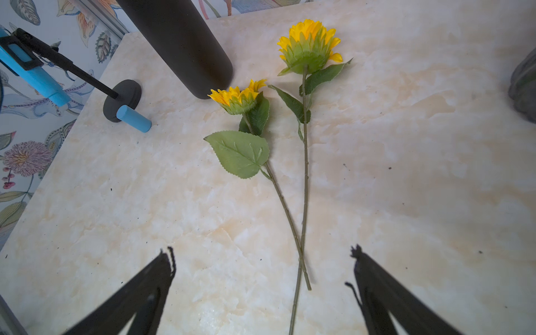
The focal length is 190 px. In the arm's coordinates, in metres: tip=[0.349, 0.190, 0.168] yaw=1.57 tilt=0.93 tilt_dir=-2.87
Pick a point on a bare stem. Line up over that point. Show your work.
Bare stem: pixel (306, 168)
Going straight down, the gripper lands at: (305, 257)
Gap right in the image ≈ 0.011 m
Gap up in the image ≈ 0.103 m
Image right, in the arm's axes = (cos(yaw), sin(yaw)) = (cos(1.57), sin(1.57)) = (0.001, 1.000)
Image up, in the arm's axes = (-sin(yaw), cos(yaw)) = (-1.000, 0.001)
Move = gap right × image right + gap up × image up = 0.011 × (0.001, 1.000) + 0.103 × (-1.000, 0.001) = (-0.103, 0.011) m
New position = tip + move = (0.349, 0.190) + (-0.103, 0.011) = (0.246, 0.201) m
Length of the move = √((-0.103)² + 0.011²) = 0.104 m
Lined up before the move (within 0.02 m)? 0.104 ≥ 0.02, so no
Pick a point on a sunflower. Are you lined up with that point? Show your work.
Sunflower: pixel (308, 45)
Going straight down, the gripper lands at: (305, 257)
Gap right in the image ≈ 0.034 m
Gap up in the image ≈ 0.252 m
Image right, in the arm's axes = (cos(yaw), sin(yaw)) = (cos(1.57), sin(1.57)) = (0.001, 1.000)
Image up, in the arm's axes = (-sin(yaw), cos(yaw)) = (-1.000, 0.001)
Move = gap right × image right + gap up × image up = 0.034 × (0.001, 1.000) + 0.252 × (-1.000, 0.001) = (-0.252, 0.034) m
New position = tip + move = (0.349, 0.190) + (-0.252, 0.034) = (0.097, 0.224) m
Length of the move = √((-0.252)² + 0.034²) = 0.254 m
Lined up (within 0.02 m)? 0.254 ≥ 0.02, so no
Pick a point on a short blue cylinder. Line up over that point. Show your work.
Short blue cylinder: pixel (127, 114)
Going straight down, the gripper lands at: (305, 257)
Gap right in the image ≈ -0.319 m
Gap up in the image ≈ 0.233 m
Image right, in the arm's axes = (cos(yaw), sin(yaw)) = (cos(1.57), sin(1.57)) = (0.001, 1.000)
Image up, in the arm's axes = (-sin(yaw), cos(yaw)) = (-1.000, 0.001)
Move = gap right × image right + gap up × image up = -0.319 × (0.001, 1.000) + 0.233 × (-1.000, 0.001) = (-0.233, -0.319) m
New position = tip + move = (0.349, 0.190) + (-0.233, -0.319) = (0.116, -0.129) m
Length of the move = √((-0.233)² + (-0.319)²) = 0.395 m
Lined up before the move (within 0.02 m)? 0.395 ≥ 0.02, so no
